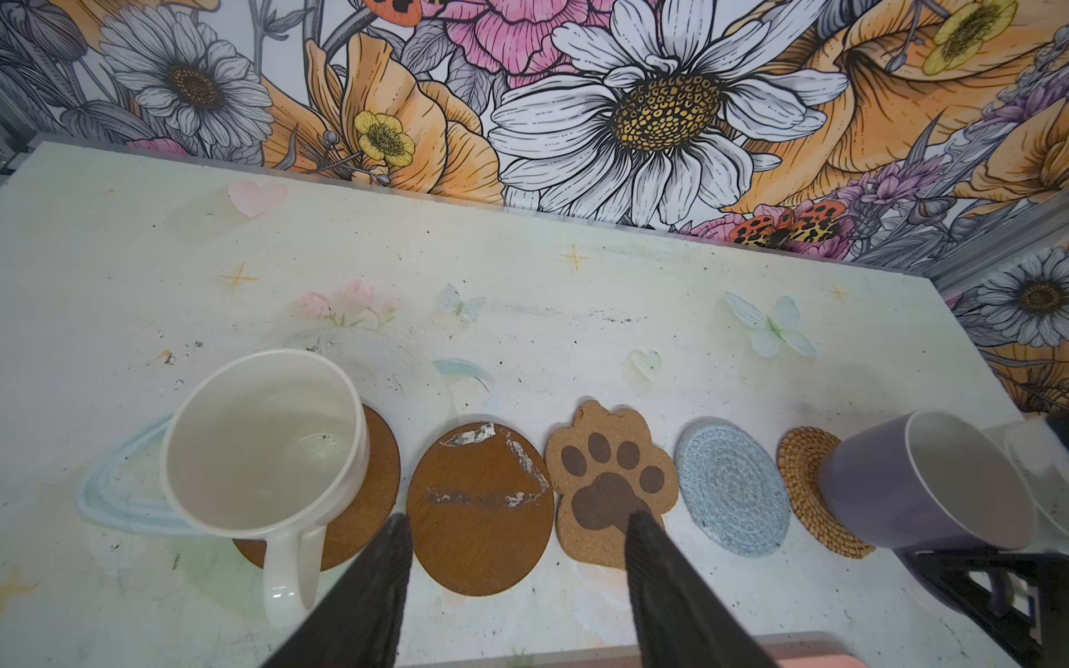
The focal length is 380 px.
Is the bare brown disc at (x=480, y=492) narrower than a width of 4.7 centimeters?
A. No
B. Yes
A
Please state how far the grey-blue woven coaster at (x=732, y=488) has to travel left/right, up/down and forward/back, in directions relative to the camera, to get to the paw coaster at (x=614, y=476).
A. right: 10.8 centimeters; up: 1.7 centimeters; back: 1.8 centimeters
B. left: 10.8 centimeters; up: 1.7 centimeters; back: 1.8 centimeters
B
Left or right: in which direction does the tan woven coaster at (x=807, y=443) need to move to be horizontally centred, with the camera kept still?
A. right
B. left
B
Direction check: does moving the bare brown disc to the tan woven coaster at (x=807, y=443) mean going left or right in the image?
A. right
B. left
A
